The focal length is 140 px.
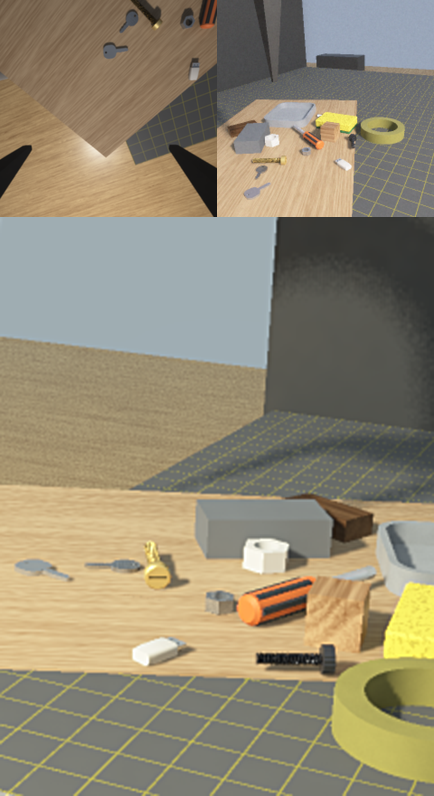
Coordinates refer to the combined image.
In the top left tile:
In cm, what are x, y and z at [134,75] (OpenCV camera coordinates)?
(5.2, -6.9, 30.2)

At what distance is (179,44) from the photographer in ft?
0.95

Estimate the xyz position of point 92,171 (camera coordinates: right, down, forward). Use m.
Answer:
(-0.138, 0.530, 1.215)

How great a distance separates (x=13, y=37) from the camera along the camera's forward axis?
0.26m

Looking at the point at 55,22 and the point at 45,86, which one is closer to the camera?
the point at 55,22

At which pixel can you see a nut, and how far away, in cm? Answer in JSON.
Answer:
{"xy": [191, 22], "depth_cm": 27.2}

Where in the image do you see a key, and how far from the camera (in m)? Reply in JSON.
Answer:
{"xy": [112, 51], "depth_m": 0.279}

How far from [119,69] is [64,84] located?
0.12 m

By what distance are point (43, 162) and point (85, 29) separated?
116.1 cm

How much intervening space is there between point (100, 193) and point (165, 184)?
578mm

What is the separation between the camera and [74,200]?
51.49 inches

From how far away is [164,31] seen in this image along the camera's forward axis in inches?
10.98

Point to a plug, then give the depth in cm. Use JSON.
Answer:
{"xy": [193, 71], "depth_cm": 30.0}

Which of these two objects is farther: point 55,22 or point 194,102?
point 194,102

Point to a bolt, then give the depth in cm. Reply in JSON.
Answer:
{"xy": [147, 14], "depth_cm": 25.5}

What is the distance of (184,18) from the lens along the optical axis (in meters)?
0.27

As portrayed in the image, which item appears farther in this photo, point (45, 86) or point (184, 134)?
point (184, 134)

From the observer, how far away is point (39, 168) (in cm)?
116.5

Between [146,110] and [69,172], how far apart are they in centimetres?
110.0

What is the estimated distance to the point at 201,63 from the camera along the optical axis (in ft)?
1.00

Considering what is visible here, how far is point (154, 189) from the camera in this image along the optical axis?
1.33 metres
